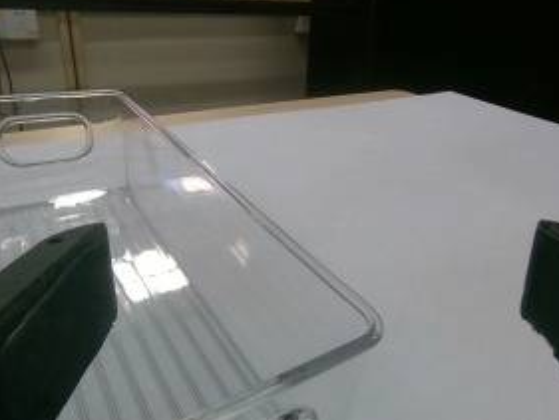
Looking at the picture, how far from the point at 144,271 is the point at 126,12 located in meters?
1.414

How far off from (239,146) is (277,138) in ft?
0.159

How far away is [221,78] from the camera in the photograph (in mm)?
1696

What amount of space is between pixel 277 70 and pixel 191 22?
1.395 feet

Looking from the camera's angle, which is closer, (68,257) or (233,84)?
(68,257)

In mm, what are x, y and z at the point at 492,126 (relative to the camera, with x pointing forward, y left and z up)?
(549, -270, 106)

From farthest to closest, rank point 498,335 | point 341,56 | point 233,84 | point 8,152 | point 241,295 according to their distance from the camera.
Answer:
point 233,84 → point 341,56 → point 8,152 → point 498,335 → point 241,295

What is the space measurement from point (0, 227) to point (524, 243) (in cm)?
35.1

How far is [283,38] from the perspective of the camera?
5.848ft

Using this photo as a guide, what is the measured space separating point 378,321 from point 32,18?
1.468 m

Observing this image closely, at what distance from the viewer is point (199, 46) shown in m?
1.593

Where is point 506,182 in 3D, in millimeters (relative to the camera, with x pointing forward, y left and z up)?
(400, -209, 26)

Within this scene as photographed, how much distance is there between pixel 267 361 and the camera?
188 mm

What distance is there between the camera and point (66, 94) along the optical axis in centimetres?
27.4

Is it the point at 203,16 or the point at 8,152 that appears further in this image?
the point at 203,16

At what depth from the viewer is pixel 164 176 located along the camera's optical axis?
0.795 feet

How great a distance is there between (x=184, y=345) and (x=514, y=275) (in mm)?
206

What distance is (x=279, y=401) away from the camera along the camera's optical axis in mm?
104

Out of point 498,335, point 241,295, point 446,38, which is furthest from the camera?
point 446,38

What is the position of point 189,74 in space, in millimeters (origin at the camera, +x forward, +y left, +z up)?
(1615, 337, 507)

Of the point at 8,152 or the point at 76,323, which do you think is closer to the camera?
the point at 76,323

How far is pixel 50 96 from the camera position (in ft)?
0.881

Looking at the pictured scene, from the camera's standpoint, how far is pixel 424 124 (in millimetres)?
531
